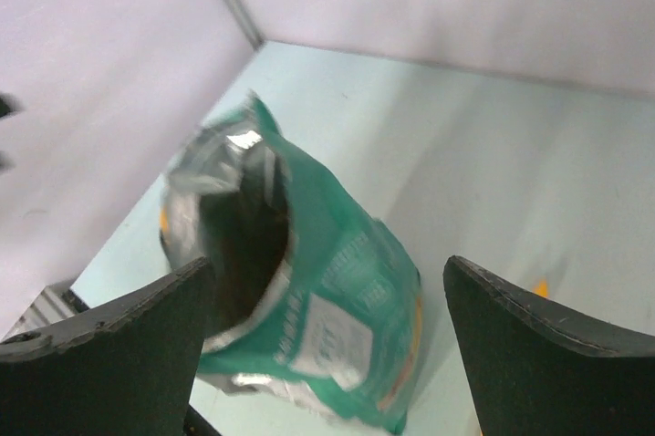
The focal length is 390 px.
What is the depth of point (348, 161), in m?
0.688
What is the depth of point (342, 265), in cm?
27.3
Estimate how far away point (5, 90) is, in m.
0.637
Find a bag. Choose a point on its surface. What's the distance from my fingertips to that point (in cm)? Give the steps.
Where the fingertips would meet: pixel (329, 264), depth ≈ 14.9 cm
Bag: pixel (315, 326), depth ≈ 25.5 cm
Ahead = object depth − fingertip depth = 25.5 − 14.9 = 10.6 cm
Right of the fingertips ≈ -1.0 cm
Down from the fingertips ≈ 5.3 cm
Total distance = √(ahead² + right² + down²) = √(10.6² + (-1.0)² + 5.3²) = 11.9 cm
